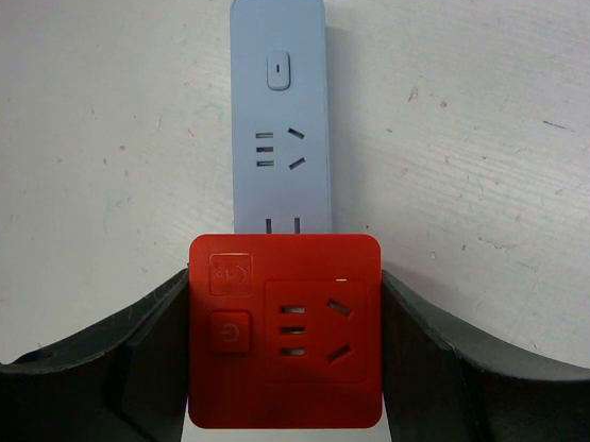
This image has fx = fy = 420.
I want to know how far the spot at pixel (295,80) is from the spot at pixel (34,238).
(a) 0.209 m
(b) 0.421 m
(c) 0.051 m
(d) 0.103 m
=> a
Say whether the spot at pixel (213,113) sits closer to the lens than the spot at pixel (34,238) does.
(a) Yes
(b) No
=> a
How far does the spot at pixel (295,80) lie from the point of view of this shot?
(a) 0.806 m
(b) 1.702 m
(c) 0.181 m
(d) 0.382 m
=> c
depth from camera for the spot at pixel (508,274)
(a) 0.189 m
(b) 0.109 m
=> a
Estimate the camera's range to the spot at pixel (548,81).
(a) 0.397 m
(b) 0.185 m
=> b
